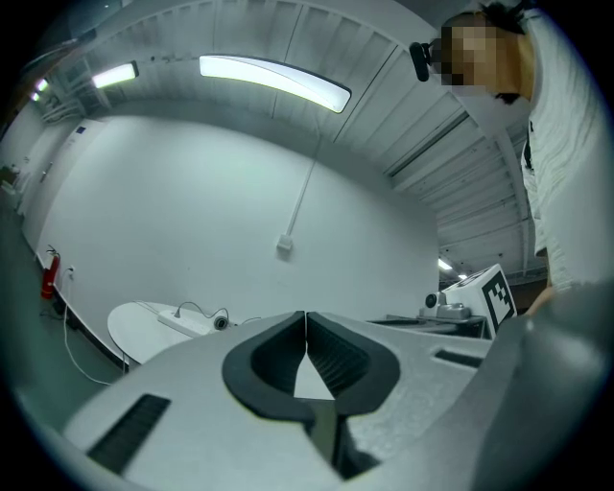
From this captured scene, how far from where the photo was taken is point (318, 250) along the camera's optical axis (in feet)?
3.401

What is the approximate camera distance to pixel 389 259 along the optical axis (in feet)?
4.119

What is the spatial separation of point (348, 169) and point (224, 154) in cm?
117.3

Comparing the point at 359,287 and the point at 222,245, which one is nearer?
the point at 222,245

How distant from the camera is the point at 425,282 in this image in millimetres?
1388

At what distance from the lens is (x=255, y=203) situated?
3.179 feet

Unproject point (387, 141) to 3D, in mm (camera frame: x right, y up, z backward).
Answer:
(851, 1071, -1219)

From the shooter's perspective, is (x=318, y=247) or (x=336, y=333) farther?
(x=318, y=247)

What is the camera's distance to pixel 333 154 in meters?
1.353

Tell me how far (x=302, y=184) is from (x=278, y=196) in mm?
237

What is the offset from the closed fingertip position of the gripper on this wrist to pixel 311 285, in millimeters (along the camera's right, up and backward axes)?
(28, -233, -846)

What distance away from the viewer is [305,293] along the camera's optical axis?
3.052 ft

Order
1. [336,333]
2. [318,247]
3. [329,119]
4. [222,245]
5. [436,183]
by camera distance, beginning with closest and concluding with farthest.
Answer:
[336,333] → [222,245] → [318,247] → [329,119] → [436,183]

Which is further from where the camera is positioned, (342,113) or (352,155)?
(352,155)

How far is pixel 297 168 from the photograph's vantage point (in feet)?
3.805

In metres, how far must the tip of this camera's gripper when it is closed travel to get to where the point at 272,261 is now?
0.836

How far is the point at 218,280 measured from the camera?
0.779 metres

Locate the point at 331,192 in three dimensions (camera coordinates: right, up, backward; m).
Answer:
(0.221, 0.443, -1.208)

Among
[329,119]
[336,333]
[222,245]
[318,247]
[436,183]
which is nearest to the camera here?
[336,333]

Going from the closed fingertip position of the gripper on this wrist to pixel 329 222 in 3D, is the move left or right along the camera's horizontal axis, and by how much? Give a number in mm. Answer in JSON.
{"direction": "right", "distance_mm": 177}

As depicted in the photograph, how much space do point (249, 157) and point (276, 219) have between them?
1.944 ft

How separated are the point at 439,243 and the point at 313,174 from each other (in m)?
2.424

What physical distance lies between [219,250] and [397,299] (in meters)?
1.527

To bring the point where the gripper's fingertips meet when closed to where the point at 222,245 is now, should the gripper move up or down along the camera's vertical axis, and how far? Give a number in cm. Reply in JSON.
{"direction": "up", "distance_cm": 4.1}

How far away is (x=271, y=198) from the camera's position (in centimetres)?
101.5

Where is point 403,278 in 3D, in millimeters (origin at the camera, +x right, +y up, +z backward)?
(972, -355, -1267)

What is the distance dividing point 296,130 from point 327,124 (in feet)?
1.070
